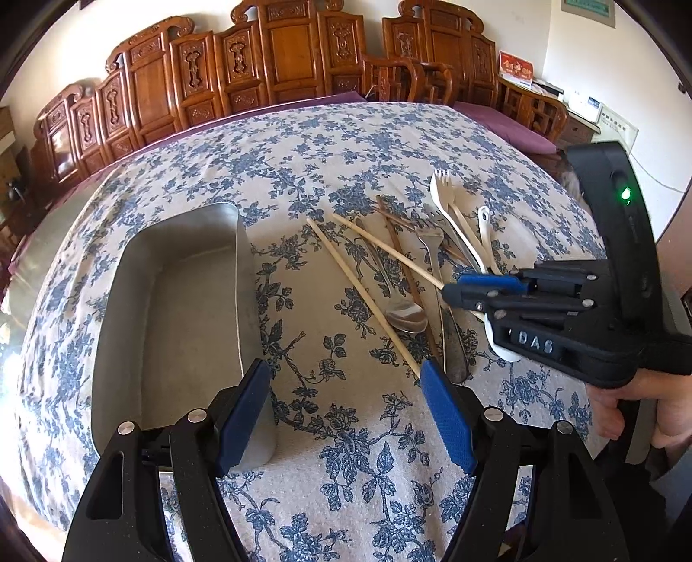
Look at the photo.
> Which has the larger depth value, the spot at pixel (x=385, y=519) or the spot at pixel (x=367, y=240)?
spot at pixel (x=367, y=240)
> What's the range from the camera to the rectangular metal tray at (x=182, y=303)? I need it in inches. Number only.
8.2
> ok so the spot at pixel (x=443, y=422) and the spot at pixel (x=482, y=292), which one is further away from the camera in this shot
spot at pixel (x=482, y=292)
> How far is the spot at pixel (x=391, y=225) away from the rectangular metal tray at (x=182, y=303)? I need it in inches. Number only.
8.4
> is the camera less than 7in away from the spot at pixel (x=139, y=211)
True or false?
False
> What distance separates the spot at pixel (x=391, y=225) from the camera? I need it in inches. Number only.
10.2
